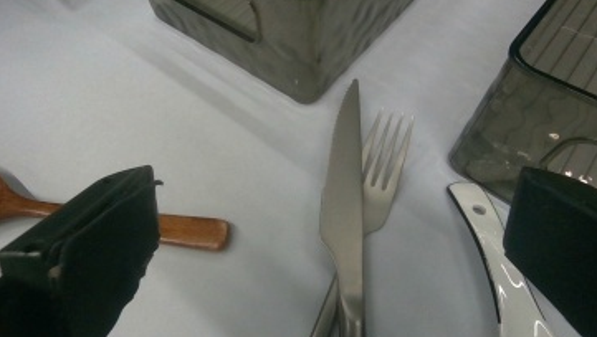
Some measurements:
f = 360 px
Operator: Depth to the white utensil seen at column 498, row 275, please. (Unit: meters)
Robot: 0.155 m, roughly.
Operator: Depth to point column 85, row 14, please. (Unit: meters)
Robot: 0.268 m, roughly.
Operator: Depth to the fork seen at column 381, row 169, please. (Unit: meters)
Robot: 0.194 m, roughly.
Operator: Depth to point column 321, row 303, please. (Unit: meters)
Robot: 0.163 m, roughly.
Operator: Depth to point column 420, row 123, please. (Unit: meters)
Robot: 0.210 m, roughly.
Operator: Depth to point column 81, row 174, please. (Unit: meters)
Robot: 0.200 m, roughly.
